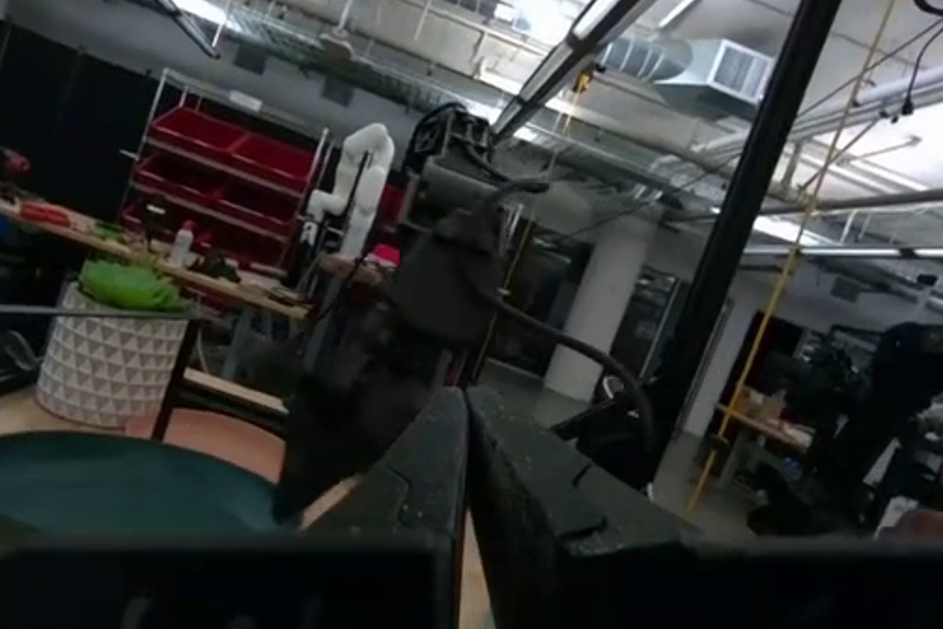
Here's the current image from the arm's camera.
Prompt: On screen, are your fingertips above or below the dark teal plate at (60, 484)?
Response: In the photo, the fingertips are above the dark teal plate at (60, 484).

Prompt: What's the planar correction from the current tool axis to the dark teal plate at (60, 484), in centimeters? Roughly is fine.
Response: You'd move 23 centimeters left and 16 centimeters down.

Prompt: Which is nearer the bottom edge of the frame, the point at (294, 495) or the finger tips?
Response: The point at (294, 495) is nearer the bottom of the frame than the finger tips.

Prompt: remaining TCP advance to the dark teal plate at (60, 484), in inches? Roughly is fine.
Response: Around 8 inches forward.

